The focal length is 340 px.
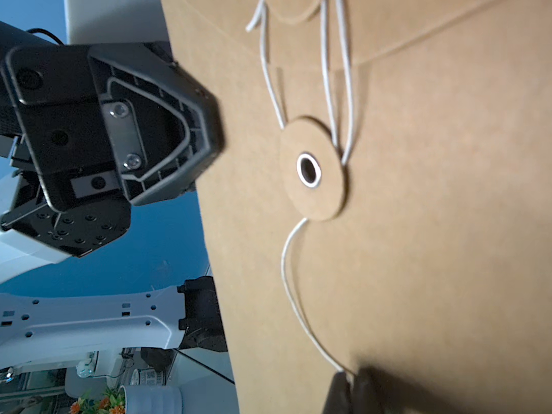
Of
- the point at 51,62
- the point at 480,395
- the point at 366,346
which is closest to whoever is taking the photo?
the point at 480,395

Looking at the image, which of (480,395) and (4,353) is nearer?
(480,395)

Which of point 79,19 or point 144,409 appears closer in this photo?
point 79,19

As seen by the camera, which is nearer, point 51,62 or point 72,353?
point 51,62

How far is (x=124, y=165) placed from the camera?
0.163 meters

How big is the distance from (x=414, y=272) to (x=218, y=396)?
0.746 meters

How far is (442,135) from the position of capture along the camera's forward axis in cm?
5.3

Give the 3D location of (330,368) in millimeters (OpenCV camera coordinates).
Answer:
(17, 46, 104)

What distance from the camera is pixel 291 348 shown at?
0.123m

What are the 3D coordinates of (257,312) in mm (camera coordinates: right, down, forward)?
(-6, 39, 142)

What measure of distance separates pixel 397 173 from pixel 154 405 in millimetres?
912

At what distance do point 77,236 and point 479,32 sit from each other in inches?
12.37

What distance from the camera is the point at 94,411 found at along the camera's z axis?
818 millimetres

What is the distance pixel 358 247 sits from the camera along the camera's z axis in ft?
0.262

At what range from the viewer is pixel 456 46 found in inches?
1.84

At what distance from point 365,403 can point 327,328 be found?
22 mm

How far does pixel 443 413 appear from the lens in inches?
2.76

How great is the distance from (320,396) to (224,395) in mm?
659

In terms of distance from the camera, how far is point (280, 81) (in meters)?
0.088

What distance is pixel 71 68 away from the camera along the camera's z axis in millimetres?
158

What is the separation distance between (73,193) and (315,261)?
0.132 m

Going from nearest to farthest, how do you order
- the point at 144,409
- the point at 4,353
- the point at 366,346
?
the point at 366,346, the point at 4,353, the point at 144,409

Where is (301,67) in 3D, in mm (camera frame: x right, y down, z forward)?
(6, -30, 78)
